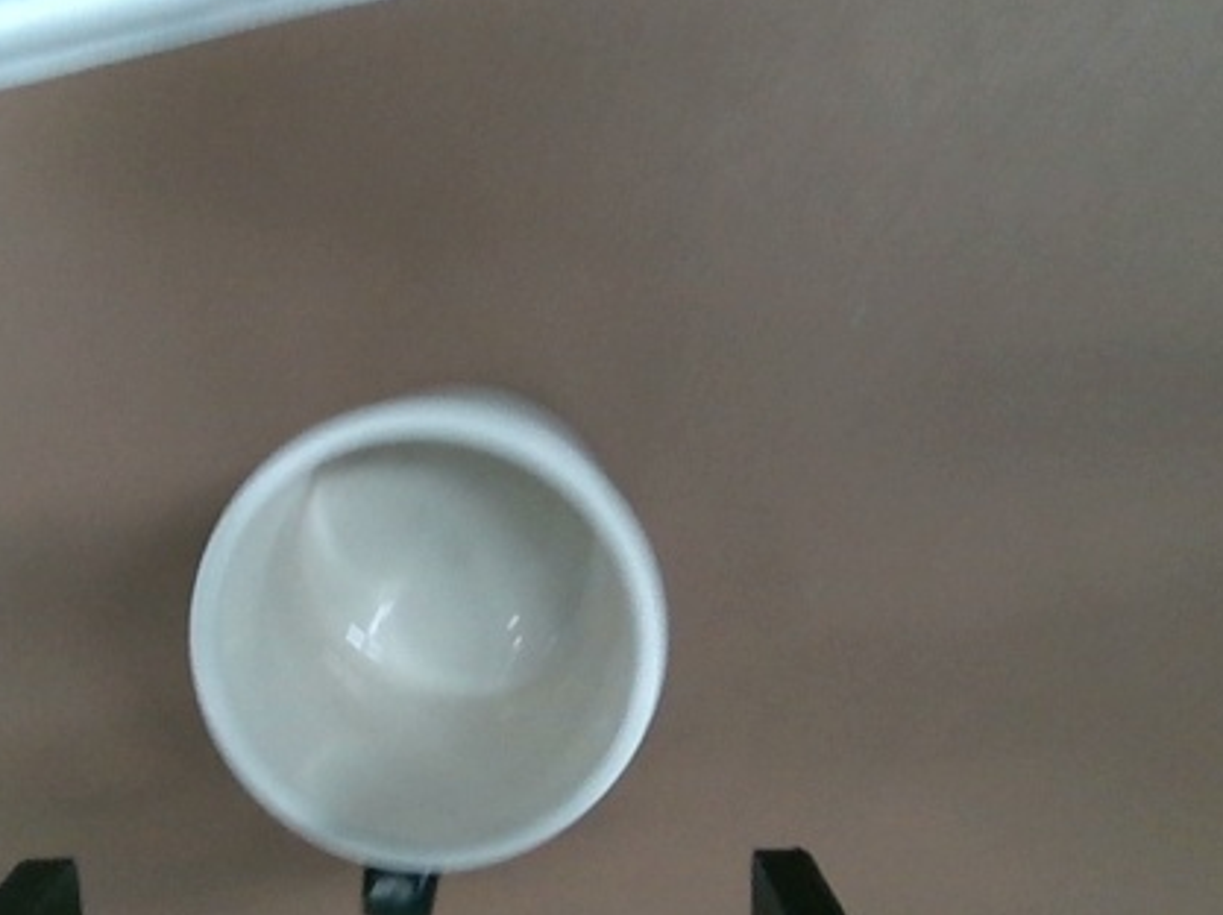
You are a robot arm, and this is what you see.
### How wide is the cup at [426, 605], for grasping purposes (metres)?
About 0.098 m across.

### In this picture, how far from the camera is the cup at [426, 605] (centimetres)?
It's about 30.1 cm away.

